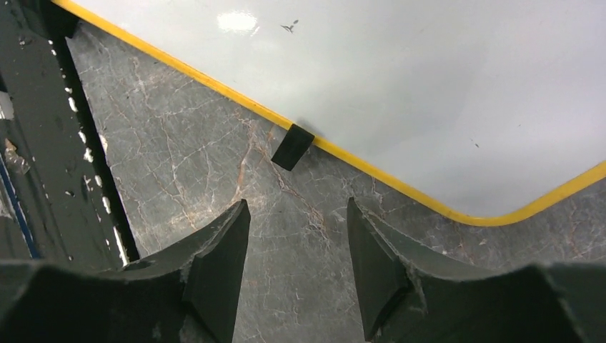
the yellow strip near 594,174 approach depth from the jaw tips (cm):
3
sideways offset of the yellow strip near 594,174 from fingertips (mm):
right: 172
